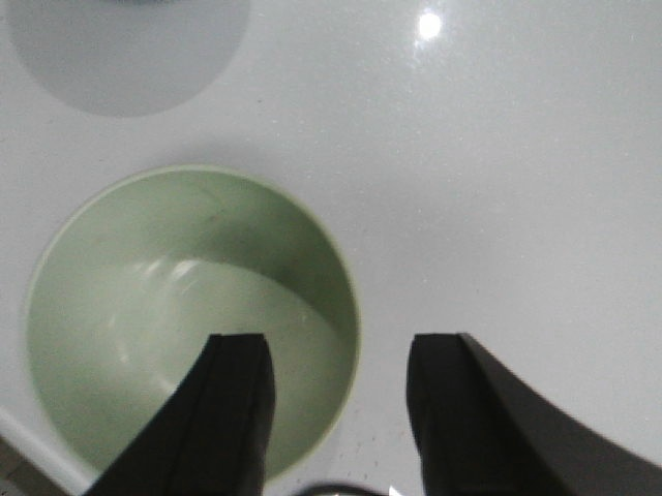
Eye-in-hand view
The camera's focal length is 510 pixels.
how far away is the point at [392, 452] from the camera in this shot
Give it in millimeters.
239

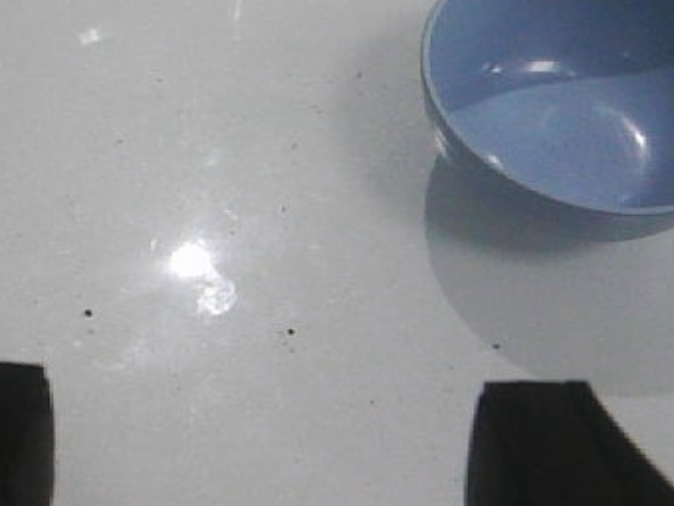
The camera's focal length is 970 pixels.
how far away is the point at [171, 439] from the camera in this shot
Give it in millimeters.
344

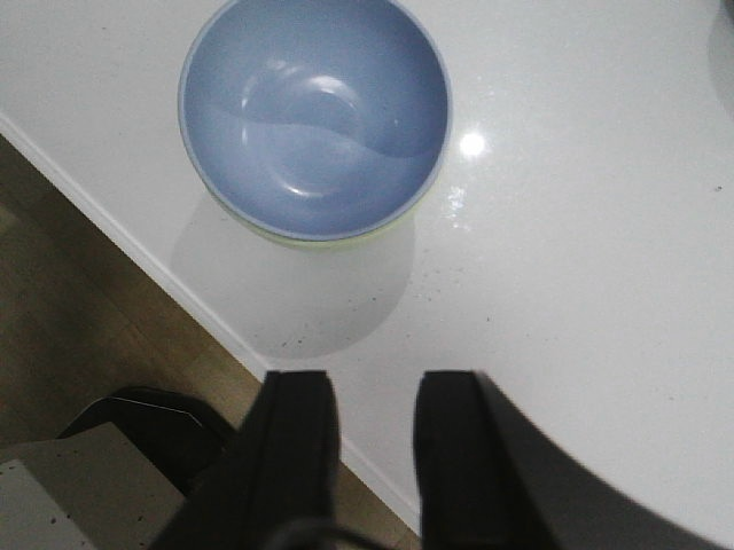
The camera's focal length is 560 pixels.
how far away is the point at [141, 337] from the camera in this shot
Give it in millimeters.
1012

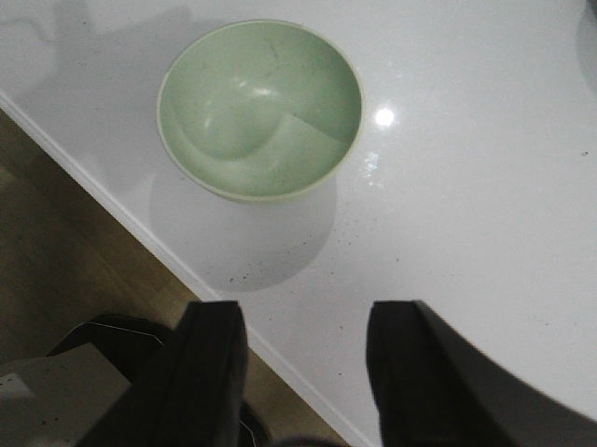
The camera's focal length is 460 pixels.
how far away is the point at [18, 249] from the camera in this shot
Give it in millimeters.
1039

